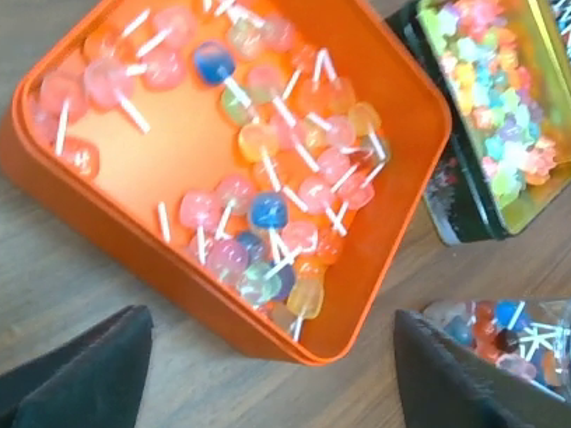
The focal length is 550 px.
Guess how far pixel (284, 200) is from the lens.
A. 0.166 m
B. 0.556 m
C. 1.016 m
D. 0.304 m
D. 0.304 m
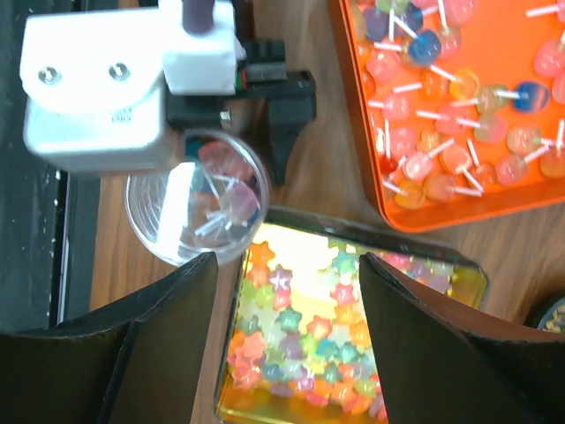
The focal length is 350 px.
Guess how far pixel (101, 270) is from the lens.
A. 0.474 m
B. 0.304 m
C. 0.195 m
B. 0.304 m
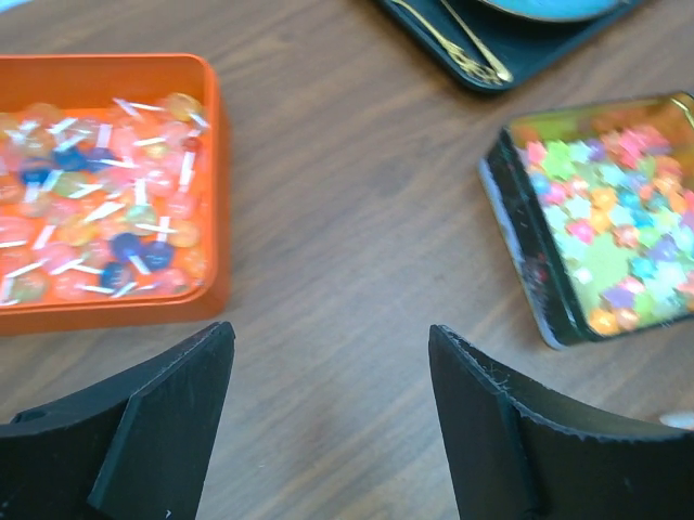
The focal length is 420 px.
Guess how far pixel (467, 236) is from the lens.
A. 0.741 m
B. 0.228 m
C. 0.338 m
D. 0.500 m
C. 0.338 m
